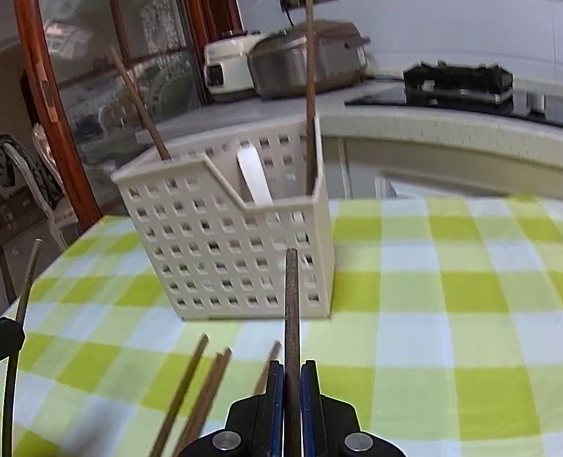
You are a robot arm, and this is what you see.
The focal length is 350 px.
Question: In this picture, how far from the camera is pixel (40,232)? Tell me briefly.
Answer: Maybe 338.2 centimetres.

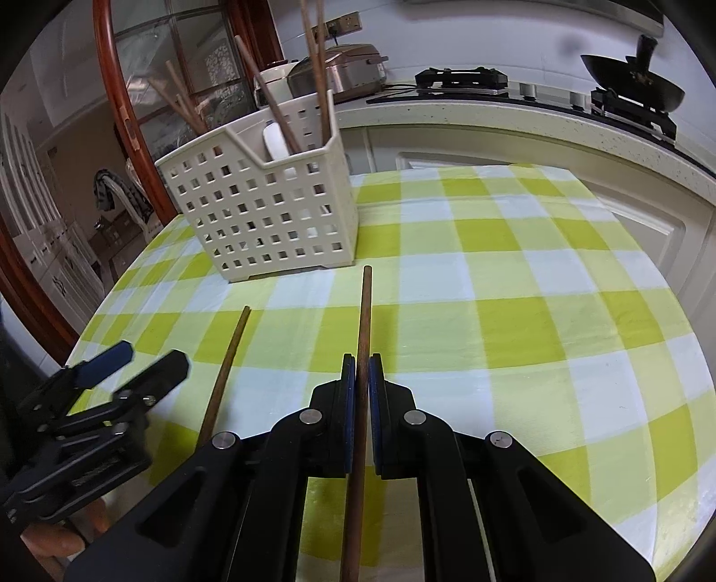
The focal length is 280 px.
Question: In this picture, how far from the camera is pixel (458,121)? Tell me briefly.
Answer: Maybe 37.4 centimetres.

